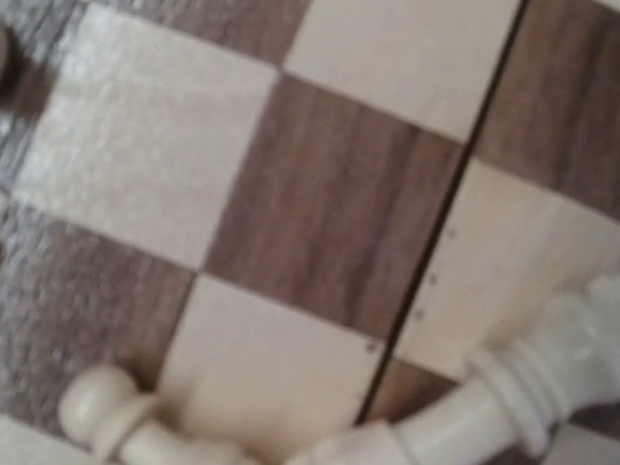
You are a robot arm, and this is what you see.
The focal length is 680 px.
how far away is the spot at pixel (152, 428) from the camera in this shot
Its depth is about 8.6 cm.
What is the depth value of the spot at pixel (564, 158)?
Around 9.6 cm.
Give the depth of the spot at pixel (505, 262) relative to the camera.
Roughly 9.6 cm.
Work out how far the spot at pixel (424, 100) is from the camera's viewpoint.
Roughly 9.5 cm from the viewpoint.
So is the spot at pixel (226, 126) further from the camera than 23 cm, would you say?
no
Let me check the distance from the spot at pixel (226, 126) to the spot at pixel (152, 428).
approx 4.2 cm
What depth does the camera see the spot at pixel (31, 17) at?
The depth is 9.3 cm.
